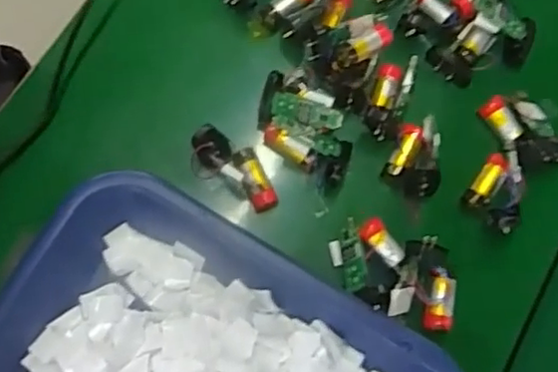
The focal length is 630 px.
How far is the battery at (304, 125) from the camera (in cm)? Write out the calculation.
Edges: (261, 91), (350, 162)
Actual size ≈ 6.9 cm
Size in the image = √((350 - 261)² + (162 - 91)²) = 114 px
Distance = focal length × actual size / size in the image = 630 × 6.9 / 114 = 38.1 cm
